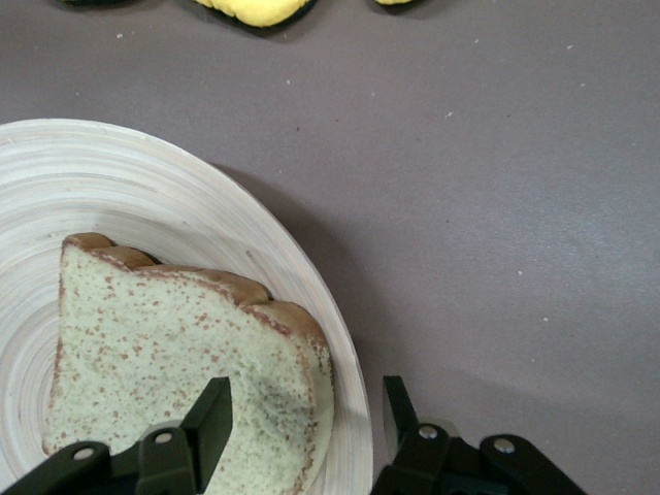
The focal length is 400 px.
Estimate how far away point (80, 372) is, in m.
0.180
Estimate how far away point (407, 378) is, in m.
0.204
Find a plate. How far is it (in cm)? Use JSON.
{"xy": [74, 175], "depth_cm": 17.3}
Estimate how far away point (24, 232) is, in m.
0.191
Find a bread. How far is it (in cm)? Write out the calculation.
Pixel: (150, 329)
Opposite edges: (58, 340), (332, 409)
Size in the image = sqrt((332 - 58)^2 + (409 - 340)^2) = 283 px
Real size: about 12.8 cm
Distance from the camera = focal length * real size / size in the image = 400 * 12.8 / 283 = 18.1 cm
